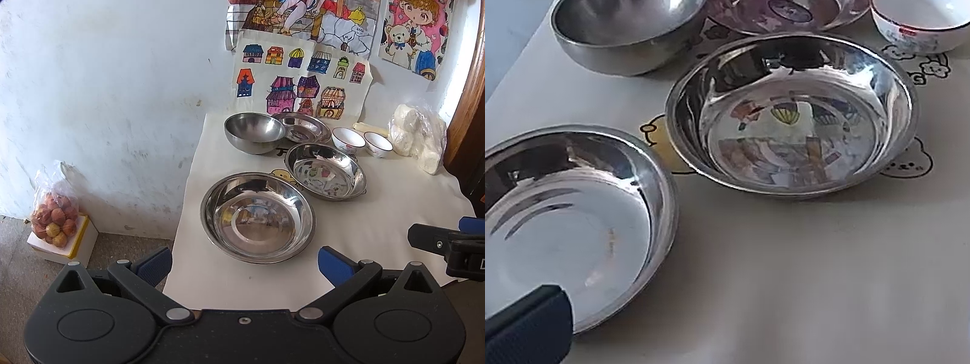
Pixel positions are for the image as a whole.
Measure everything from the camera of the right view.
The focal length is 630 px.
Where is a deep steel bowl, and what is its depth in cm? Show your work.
Position in the image: (630, 14)
Edge pixels: (558, 41), (704, 1)
Size in pixels = √((704 - 558)² + (41 - 1)²) = 151 px
Physical size ≈ 11.9 cm
Depth = focal length × physical size / size in pixels = 630 × 11.9 / 151 = 49.6 cm
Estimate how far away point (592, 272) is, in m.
0.348
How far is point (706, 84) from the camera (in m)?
0.439
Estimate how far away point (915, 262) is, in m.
0.344
